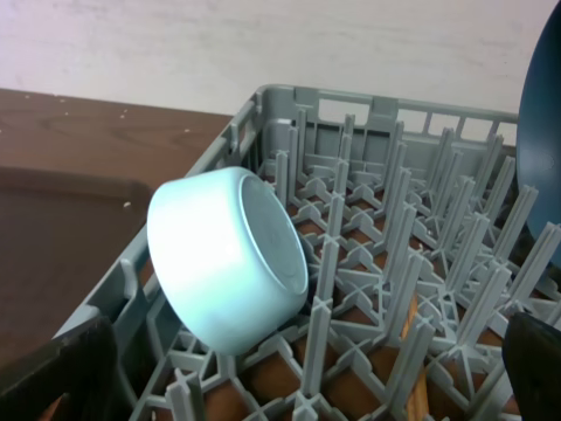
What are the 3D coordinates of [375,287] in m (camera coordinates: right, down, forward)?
(0.079, 0.063, 0.307)

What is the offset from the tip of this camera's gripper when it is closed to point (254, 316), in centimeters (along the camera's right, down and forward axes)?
(-2.1, 2.2, 11.0)

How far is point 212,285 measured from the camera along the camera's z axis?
0.19 metres

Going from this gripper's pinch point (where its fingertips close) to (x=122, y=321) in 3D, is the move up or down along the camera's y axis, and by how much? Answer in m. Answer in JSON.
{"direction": "down", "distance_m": 0.023}

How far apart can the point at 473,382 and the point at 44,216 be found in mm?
404

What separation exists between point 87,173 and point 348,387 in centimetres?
47.3

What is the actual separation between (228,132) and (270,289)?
19.1 cm

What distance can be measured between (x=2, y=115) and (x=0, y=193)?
237mm

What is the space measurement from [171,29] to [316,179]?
0.34 meters

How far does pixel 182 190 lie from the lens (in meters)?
0.22

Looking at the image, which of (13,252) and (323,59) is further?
(323,59)

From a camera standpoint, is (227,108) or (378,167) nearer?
(378,167)

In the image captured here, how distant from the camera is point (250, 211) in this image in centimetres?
21.5

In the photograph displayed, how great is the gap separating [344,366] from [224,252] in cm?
13.4

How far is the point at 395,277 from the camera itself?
30.9 cm

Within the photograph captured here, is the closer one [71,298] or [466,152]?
[71,298]

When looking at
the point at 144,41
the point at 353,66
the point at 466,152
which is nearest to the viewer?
the point at 466,152

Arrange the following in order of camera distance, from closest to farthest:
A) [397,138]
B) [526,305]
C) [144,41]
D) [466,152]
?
[526,305] < [397,138] < [466,152] < [144,41]

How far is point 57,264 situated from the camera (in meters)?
0.34

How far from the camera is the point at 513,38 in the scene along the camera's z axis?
19.18 inches

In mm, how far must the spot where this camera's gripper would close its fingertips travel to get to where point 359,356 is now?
171

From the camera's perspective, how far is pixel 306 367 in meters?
0.22

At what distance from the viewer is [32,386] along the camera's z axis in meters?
0.07

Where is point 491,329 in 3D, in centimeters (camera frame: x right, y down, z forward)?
(16.5, 9.3, 28.3)

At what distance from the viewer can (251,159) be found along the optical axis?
424 mm

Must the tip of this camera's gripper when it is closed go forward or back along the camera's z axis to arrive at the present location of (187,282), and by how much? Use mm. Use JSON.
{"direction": "forward", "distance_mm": 99}

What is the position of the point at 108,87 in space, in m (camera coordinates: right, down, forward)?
(-0.280, -0.202, 0.639)
